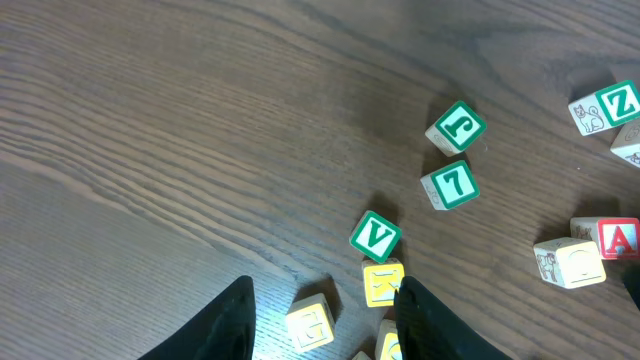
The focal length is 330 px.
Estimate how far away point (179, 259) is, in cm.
28.6
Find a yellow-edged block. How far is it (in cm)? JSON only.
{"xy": [383, 274], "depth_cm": 24.4}
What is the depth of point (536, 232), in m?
0.270
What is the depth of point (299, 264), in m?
0.279
